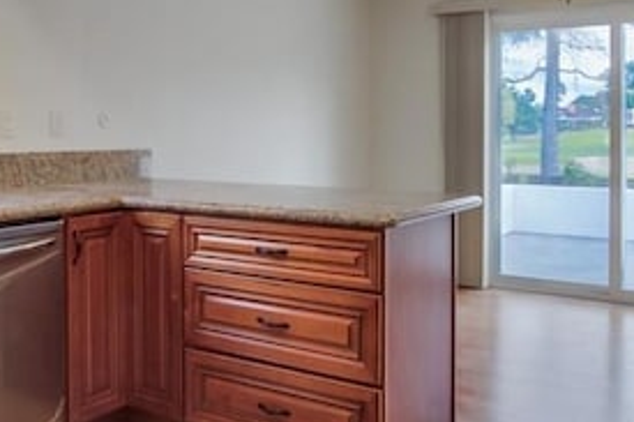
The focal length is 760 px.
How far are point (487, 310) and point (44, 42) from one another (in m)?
3.30

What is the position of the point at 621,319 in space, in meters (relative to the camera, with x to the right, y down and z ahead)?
(1.83, 0.64, 5.03)

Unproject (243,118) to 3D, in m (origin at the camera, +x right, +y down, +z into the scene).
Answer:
(-0.46, -0.57, 4.64)

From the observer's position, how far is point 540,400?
348 centimetres

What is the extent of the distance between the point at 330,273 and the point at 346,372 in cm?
31

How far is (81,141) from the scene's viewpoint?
135 inches

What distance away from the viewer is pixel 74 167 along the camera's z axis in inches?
132

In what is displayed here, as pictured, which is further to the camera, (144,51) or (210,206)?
(144,51)

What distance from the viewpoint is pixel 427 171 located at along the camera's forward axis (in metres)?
6.01

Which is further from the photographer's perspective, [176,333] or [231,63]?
[231,63]

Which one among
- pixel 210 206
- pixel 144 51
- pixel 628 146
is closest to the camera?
pixel 210 206

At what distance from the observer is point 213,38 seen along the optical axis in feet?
14.3

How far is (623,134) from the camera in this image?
5.40 m

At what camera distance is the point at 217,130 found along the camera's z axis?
4.41 metres

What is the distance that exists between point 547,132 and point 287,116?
192cm

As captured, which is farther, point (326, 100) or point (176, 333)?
point (326, 100)

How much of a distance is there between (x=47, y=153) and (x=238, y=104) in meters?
1.60

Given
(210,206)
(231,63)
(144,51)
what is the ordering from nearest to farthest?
1. (210,206)
2. (144,51)
3. (231,63)

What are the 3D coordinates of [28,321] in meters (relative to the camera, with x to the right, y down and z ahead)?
(-0.95, 0.36, 2.46)

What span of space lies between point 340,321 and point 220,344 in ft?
1.61

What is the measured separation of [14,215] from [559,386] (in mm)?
2544

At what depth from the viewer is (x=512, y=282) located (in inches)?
230

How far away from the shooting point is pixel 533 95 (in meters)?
5.68
